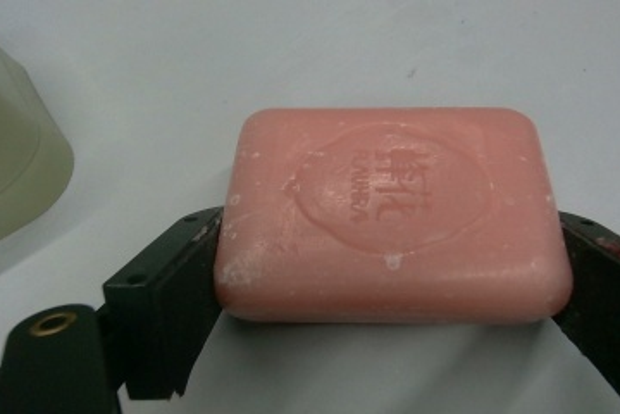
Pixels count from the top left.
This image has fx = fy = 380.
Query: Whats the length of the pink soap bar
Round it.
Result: 0.07 m.
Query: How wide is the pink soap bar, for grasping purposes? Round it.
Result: 0.05 m
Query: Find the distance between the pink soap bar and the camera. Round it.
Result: Close to 0.07 m.
